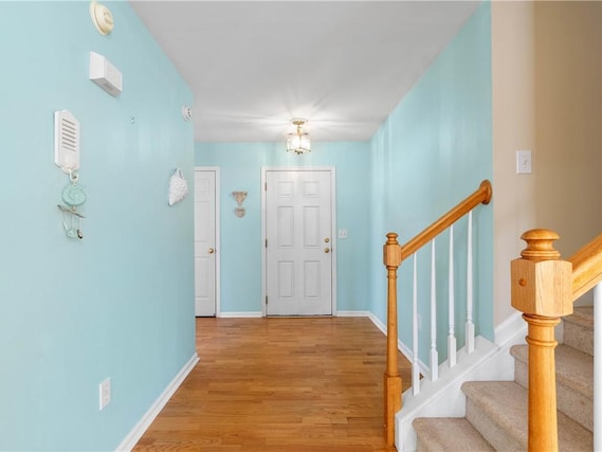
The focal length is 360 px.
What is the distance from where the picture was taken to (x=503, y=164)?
6.02 feet

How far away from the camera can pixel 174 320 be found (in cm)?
254

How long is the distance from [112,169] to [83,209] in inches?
11.9

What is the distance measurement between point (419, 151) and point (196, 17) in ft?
5.94

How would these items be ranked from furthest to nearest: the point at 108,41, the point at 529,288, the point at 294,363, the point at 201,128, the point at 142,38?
the point at 201,128 → the point at 294,363 → the point at 142,38 → the point at 108,41 → the point at 529,288

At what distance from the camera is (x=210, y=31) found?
2.14 metres

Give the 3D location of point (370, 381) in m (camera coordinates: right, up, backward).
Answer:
(0.50, -1.12, -2.62)

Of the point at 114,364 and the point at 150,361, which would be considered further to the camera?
the point at 150,361

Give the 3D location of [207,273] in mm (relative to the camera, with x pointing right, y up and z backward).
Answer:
(-1200, -612, -4634)

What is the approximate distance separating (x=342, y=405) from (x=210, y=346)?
64.3 inches

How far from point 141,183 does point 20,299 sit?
0.98 metres

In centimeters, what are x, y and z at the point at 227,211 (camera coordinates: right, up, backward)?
(-94, 19, -464)

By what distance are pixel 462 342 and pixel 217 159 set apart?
11.7 feet

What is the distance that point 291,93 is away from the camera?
3071 millimetres

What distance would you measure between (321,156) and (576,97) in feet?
10.0

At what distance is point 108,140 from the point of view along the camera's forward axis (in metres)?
1.64

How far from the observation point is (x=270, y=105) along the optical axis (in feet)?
11.0

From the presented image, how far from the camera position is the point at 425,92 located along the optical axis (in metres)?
2.70

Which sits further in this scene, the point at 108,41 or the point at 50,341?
the point at 108,41

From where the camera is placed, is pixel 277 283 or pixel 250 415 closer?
pixel 250 415

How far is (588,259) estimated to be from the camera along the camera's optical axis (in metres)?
0.80

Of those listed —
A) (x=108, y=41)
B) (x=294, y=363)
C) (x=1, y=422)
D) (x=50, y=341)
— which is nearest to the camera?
(x=1, y=422)

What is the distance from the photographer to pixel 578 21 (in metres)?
1.87
